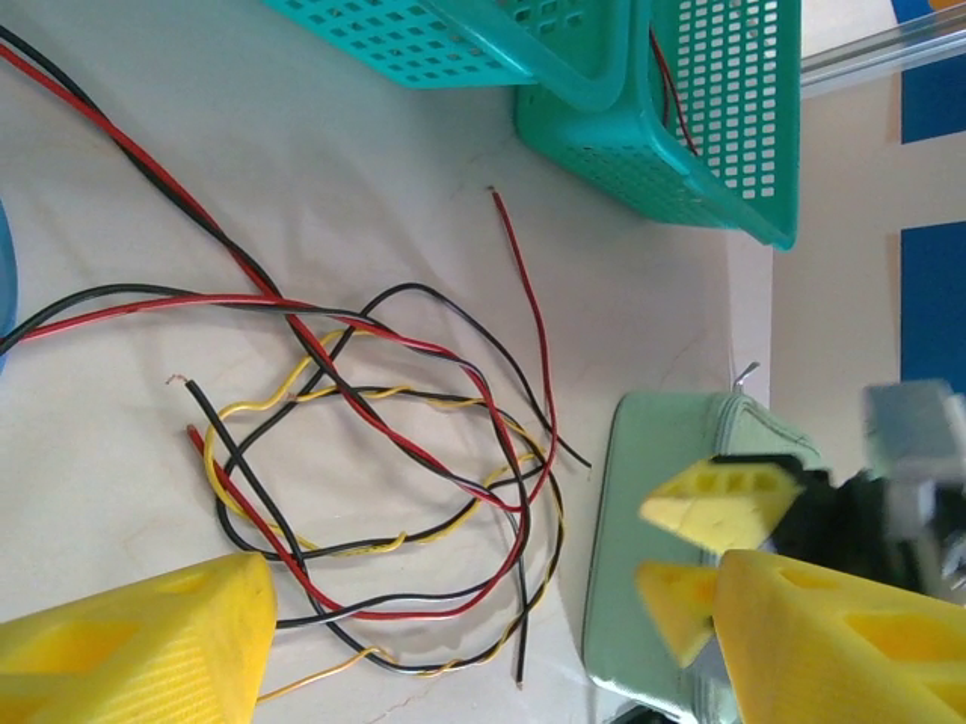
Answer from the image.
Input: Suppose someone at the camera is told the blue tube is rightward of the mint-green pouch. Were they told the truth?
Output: No
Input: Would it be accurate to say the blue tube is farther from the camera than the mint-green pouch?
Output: No
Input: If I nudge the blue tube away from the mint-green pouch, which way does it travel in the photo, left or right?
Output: Left
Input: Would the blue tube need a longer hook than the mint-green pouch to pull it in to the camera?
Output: No
